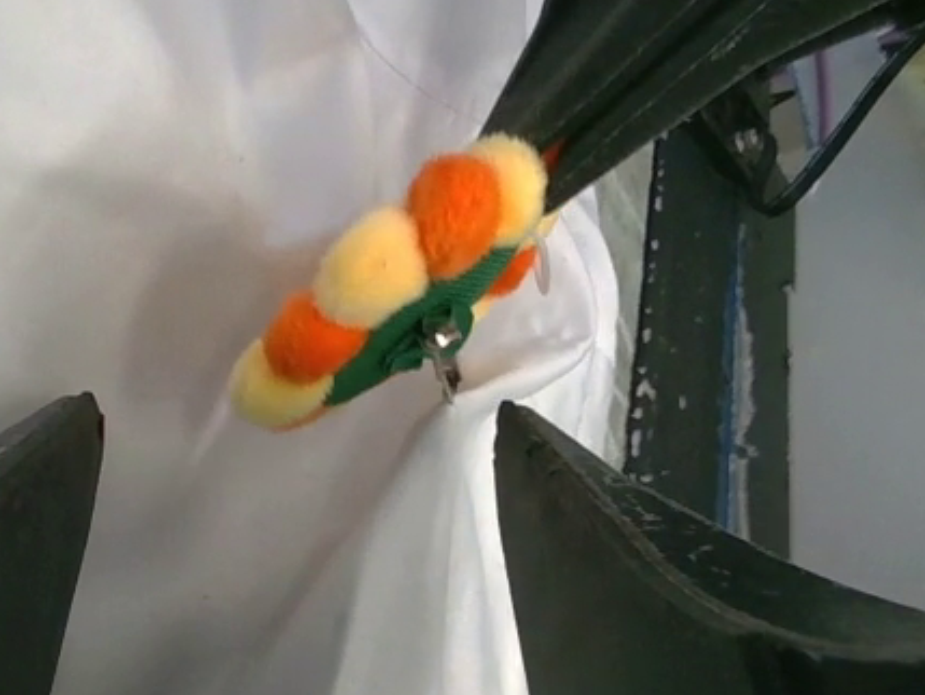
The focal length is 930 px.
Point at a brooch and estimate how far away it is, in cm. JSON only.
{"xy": [402, 281], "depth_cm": 12.7}
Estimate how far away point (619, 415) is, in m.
0.303
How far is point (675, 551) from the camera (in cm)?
8.6
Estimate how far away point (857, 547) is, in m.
0.428
